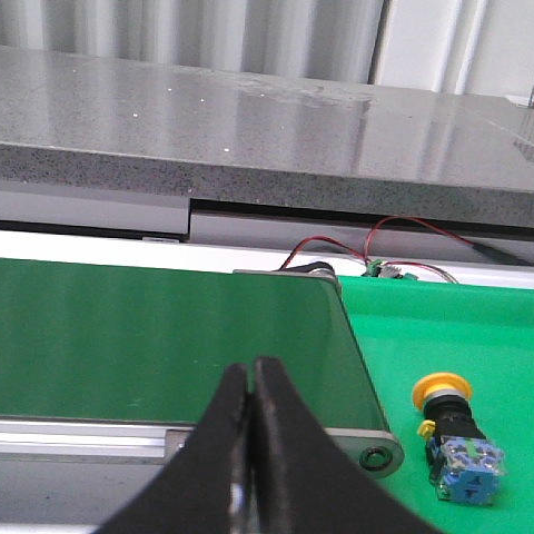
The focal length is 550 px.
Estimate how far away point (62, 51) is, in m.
1.05
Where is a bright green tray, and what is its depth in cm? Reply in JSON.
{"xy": [531, 334], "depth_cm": 48.5}
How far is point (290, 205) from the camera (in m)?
0.56
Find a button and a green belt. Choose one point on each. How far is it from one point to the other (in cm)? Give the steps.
Button: at (455, 434), depth ≈ 32.5 cm
Green belt: at (106, 334), depth ≈ 31.5 cm
Offset across the image ≈ 21.2 cm
Depth offset = 32.5 - 31.5 = 1.0 cm
Distance = sqrt(offset across the image^2 + depth offset^2) = sqrt(21.2^2 + 1.0^2) = 21.2 cm
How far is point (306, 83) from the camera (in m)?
1.05
